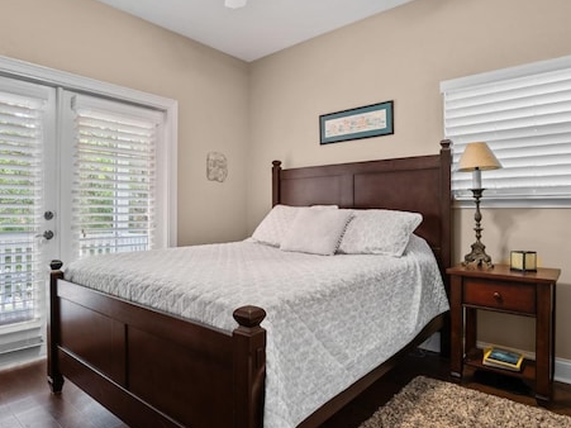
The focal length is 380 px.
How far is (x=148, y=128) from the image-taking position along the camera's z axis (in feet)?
10.9

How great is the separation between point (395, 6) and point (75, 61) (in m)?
2.57

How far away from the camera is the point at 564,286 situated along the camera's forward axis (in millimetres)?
2571

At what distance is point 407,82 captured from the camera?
10.4ft

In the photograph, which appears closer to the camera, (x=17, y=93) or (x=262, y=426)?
(x=262, y=426)

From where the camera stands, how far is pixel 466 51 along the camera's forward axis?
9.52ft

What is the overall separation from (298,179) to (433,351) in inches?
73.0

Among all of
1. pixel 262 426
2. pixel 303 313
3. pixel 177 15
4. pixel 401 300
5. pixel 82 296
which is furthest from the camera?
pixel 177 15

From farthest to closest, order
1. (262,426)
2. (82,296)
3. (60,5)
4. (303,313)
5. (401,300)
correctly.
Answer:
(60,5), (401,300), (82,296), (303,313), (262,426)

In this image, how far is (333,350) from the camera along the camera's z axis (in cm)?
159

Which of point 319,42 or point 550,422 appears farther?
point 319,42

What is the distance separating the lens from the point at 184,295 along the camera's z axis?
56.7 inches

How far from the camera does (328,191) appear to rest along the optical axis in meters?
3.50

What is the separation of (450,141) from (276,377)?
226cm

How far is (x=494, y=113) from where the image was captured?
2796 mm

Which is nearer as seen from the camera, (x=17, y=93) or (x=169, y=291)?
(x=169, y=291)

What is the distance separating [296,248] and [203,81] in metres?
2.05

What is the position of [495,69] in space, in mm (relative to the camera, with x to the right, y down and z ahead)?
(1435, -998, 2782)

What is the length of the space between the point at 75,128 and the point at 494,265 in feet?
10.2

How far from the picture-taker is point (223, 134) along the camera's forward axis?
399 centimetres

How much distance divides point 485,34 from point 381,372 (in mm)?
2406

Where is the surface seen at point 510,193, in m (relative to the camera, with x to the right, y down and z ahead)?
(1.51, -0.14, 2.74)

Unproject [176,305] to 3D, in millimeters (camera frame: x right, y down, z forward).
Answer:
(-427, 358, 1453)
